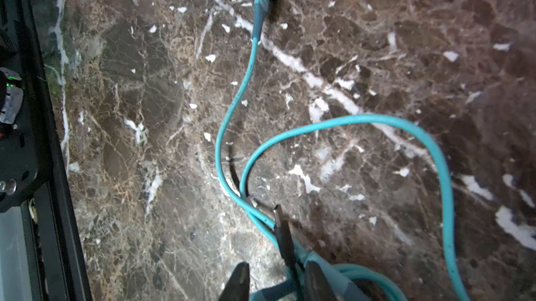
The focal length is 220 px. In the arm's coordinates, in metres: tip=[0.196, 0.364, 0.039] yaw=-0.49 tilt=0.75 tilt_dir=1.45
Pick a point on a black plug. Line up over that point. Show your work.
Black plug: pixel (278, 221)
Where the gripper would land: (284, 263)
Offset right in the image ≈ -0.003 m
Offset up in the image ≈ 0.018 m
Image right, in the arm's axes = (cos(yaw), sin(yaw)) = (cos(-0.49), sin(-0.49)) = (0.882, -0.471)
Image up, in the arm's axes = (-sin(yaw), cos(yaw)) = (0.471, 0.882)
Move = offset right × image right + offset up × image up = -0.003 × (0.882, -0.471) + 0.018 × (0.471, 0.882) = (0.006, 0.017) m
Target = tip + move = (0.196, 0.364) + (0.006, 0.017) = (0.202, 0.381) m
Length of the move = √(0.006² + 0.017²) = 0.018 m
Lined up before moving (within 0.02 m)? 0.018 < 0.02, so yes
